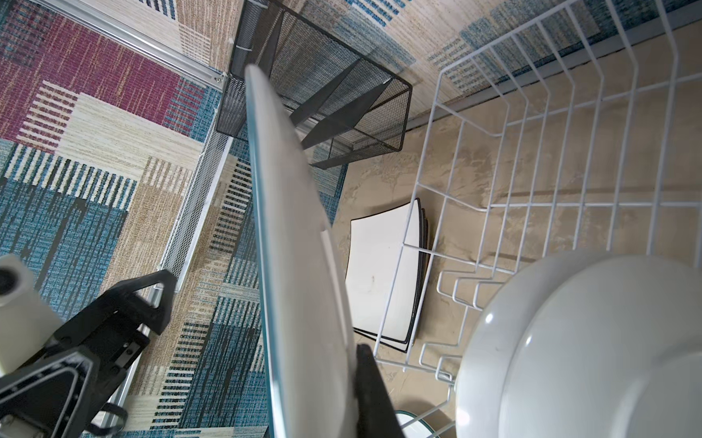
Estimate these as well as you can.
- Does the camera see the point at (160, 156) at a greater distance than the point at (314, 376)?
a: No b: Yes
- b: Yes
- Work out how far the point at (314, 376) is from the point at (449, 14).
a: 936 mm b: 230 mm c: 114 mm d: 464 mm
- d: 464 mm
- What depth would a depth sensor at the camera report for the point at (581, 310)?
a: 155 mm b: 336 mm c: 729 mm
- a: 155 mm
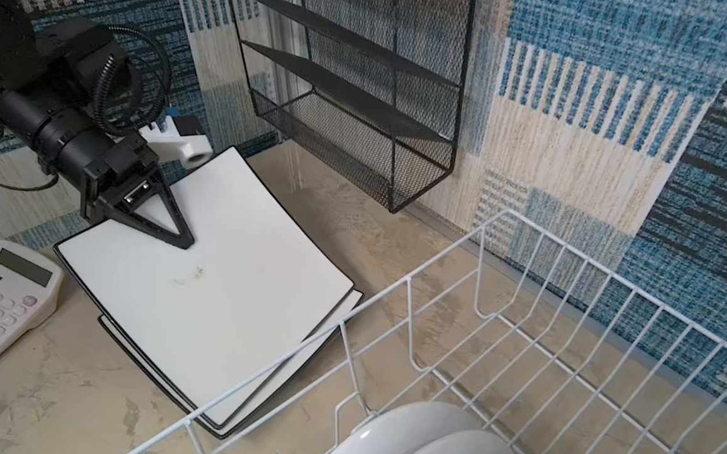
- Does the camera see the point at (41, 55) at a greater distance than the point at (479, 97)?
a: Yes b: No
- b: No
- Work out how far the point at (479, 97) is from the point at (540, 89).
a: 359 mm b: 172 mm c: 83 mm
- c: 83 mm
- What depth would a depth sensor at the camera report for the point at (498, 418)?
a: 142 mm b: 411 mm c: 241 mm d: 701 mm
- b: 411 mm
